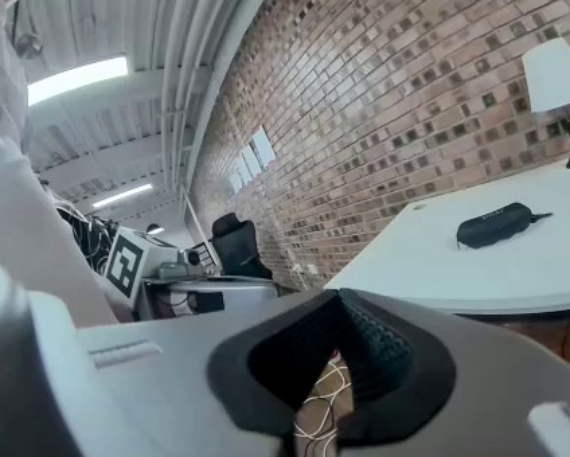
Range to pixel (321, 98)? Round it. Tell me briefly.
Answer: Close to 37 inches.
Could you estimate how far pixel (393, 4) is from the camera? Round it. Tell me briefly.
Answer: Its depth is about 17 inches.
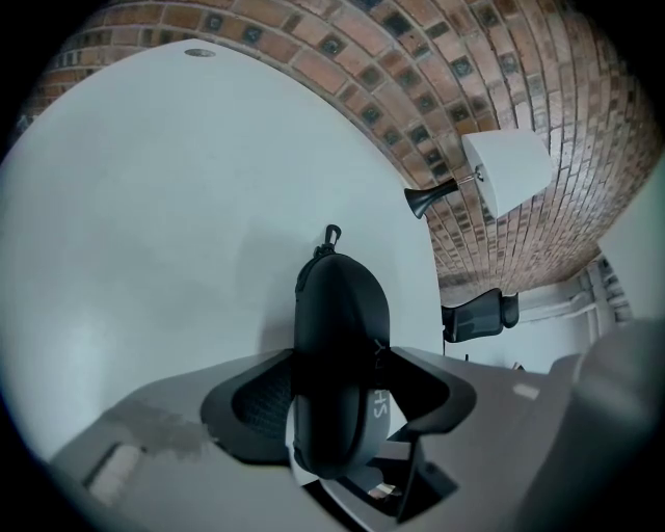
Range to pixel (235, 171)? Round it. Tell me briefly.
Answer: Close to 4 inches.
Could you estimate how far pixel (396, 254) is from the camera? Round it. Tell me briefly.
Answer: Its depth is about 10 inches.
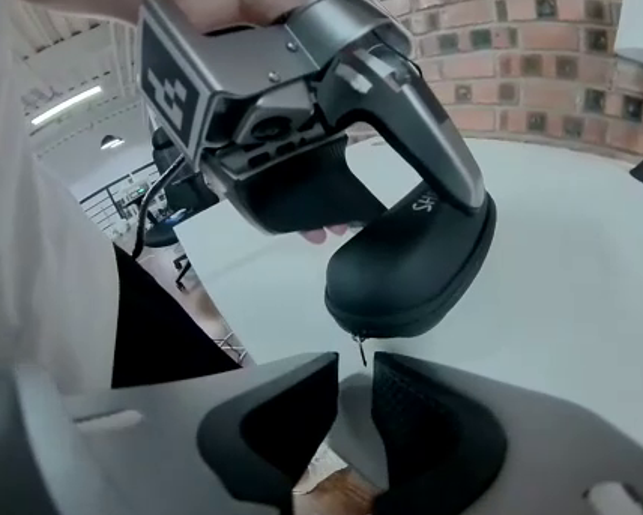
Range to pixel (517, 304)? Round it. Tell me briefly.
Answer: Close to 4 inches.
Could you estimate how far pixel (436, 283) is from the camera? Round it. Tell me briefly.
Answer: Its depth is about 4 inches.
